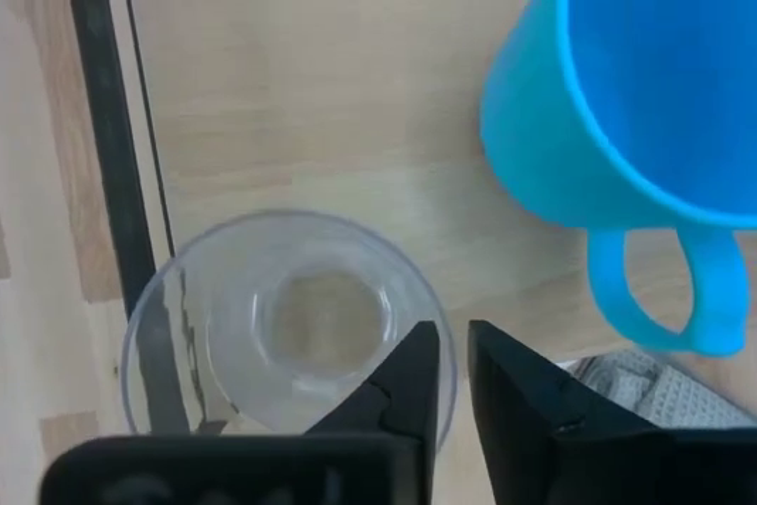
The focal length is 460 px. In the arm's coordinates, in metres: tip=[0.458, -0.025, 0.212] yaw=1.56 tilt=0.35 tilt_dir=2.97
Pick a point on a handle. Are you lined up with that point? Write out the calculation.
Handle: pixel (712, 335)
Going straight down, the gripper lands at: (422, 302)
Error right in the picture ≈ 0.062 m
Error up in the picture ≈ 0.001 m
Picture right, in the arm's axes = (cos(yaw), sin(yaw)) = (cos(1.56), sin(1.56)) = (0.011, 1.000)
Picture up, in the arm's axes = (-sin(yaw), cos(yaw)) = (-1.000, 0.011)
Move = error right · picture right + error up · picture up = 0.062 · (0.011, 1.000) + 0.001 · (-1.000, 0.011) = (0.000, 0.062) m
Target = tip + move = (0.458, -0.025) + (0.000, 0.062) = (0.458, 0.037) m
Length of the move = √(0.000² + 0.062²) = 0.062 m
Lined up (within 0.02 m)? 0.062 ≥ 0.02, so no
